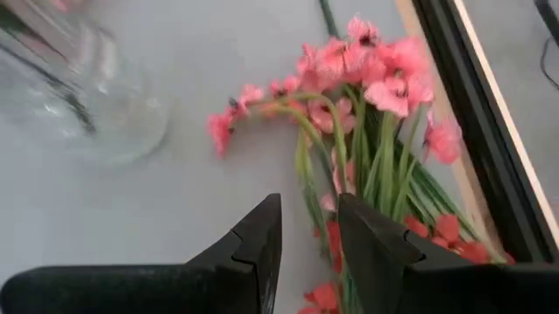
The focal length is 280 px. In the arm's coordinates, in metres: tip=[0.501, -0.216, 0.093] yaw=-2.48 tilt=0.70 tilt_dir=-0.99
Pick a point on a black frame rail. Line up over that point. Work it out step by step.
Black frame rail: at (522, 228)
Spot straight below the gripper: (286, 227)
Error right in the image ≈ 0.161 m
Error up in the image ≈ -0.001 m
Image right, in the arm's axes = (cos(yaw), sin(yaw)) = (cos(-2.48), sin(-2.48)) = (-0.789, -0.614)
Image up, in the arm's axes = (-sin(yaw), cos(yaw)) = (0.614, -0.789)
Move = error right × image right + error up × image up = 0.161 × (-0.789, -0.614) + (-0.001) × (0.614, -0.789) = (-0.128, -0.098) m
Target = tip + move = (0.501, -0.216) + (-0.128, -0.098) = (0.373, -0.314) m
Distance to move = √((-0.128)² + (-0.098)²) = 0.161 m
Lined up before the move (within 0.02 m)? 0.161 ≥ 0.02, so no
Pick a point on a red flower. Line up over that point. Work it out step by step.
Red flower: at (447, 227)
Spot straight below the gripper: (286, 227)
Error right in the image ≈ 0.096 m
Error up in the image ≈ -0.002 m
Image right, in the arm's axes = (cos(yaw), sin(yaw)) = (cos(-2.48), sin(-2.48)) = (-0.789, -0.614)
Image up, in the arm's axes = (-sin(yaw), cos(yaw)) = (0.614, -0.789)
Move = error right × image right + error up × image up = 0.096 × (-0.789, -0.614) + (-0.002) × (0.614, -0.789) = (-0.077, -0.057) m
Target = tip + move = (0.501, -0.216) + (-0.077, -0.057) = (0.424, -0.273) m
Distance to move = √((-0.077)² + (-0.057)²) = 0.096 m
Lined up before the move (within 0.02 m)? 0.096 ≥ 0.02, so no
